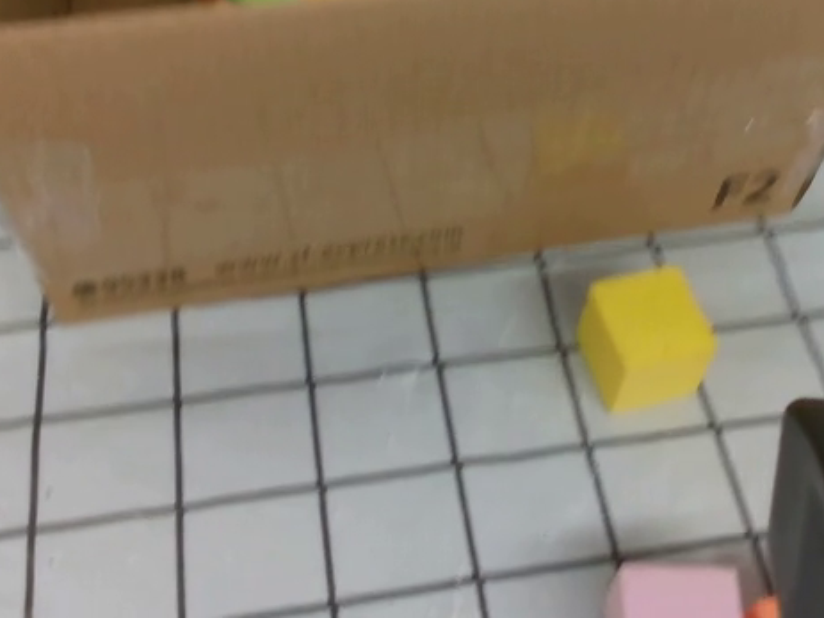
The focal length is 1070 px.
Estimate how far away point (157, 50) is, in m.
0.309
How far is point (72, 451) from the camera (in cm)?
39.4
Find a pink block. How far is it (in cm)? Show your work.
Location: (646, 590)
Edges: (611, 590), (739, 590)
Size in the image = 739 - 611 = 128 px
Physical size ≈ 4.0 cm
Depth = focal length · physical size / size in the image = 1070 · 4.0 / 128 = 33.4 cm
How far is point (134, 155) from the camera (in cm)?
34.4
